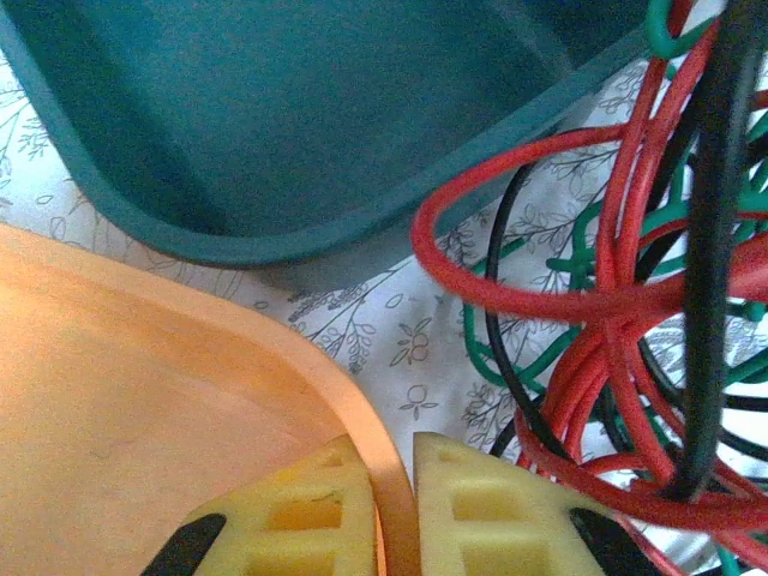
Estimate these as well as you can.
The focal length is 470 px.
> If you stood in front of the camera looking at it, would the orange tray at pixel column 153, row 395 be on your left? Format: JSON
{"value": "no"}
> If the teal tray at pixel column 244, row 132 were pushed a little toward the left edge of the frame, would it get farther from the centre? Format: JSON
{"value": "yes"}
